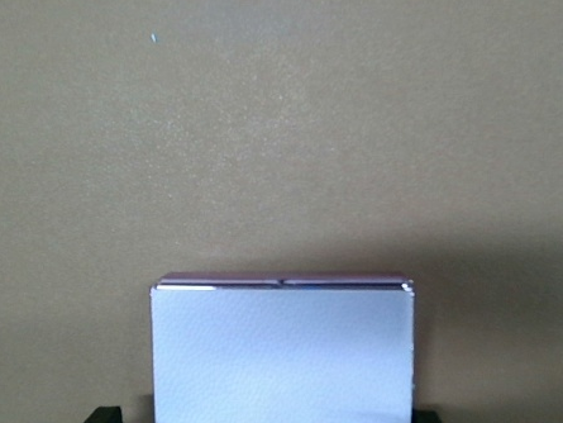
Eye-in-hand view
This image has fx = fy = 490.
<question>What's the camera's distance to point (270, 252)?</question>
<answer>15.2 centimetres</answer>
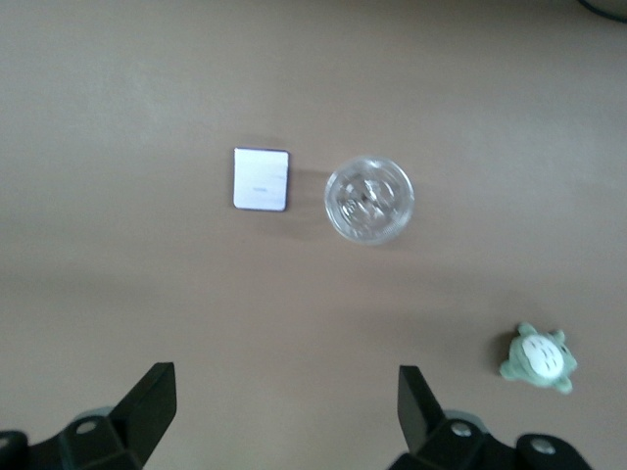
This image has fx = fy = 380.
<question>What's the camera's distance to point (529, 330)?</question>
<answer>59.9 centimetres</answer>
